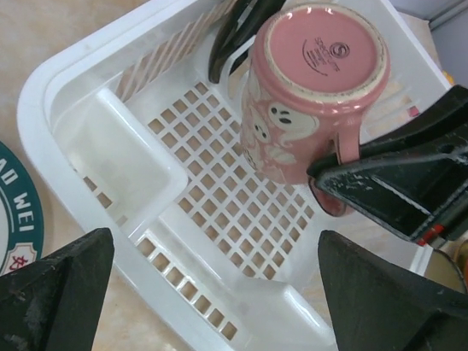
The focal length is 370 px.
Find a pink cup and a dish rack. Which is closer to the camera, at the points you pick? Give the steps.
Pink cup: pixel (320, 63), depth ≈ 22.3 cm
Dish rack: pixel (130, 123), depth ≈ 26.8 cm
Compare the depths: 22.3 < 26.8
Closer to the camera: pink cup
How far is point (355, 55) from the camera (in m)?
0.22
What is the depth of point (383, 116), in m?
0.48
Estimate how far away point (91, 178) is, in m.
0.33
